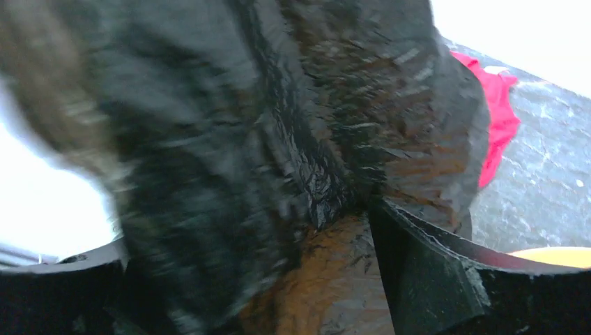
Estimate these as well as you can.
The surface at 589,105 lies at a distance from the surface at 518,24 of about 0.18 meters.
Comparing the surface at 518,24 and the surface at 525,306, the smaller distance from the camera belongs to the surface at 525,306.
The distance separating the surface at 525,306 and the surface at 507,196 is roughly 0.50 meters.
The camera depth at the surface at 559,72 is 0.53 meters.
From the camera's viewpoint, the closer of the surface at 522,69 and the surface at 507,196 is the surface at 507,196.
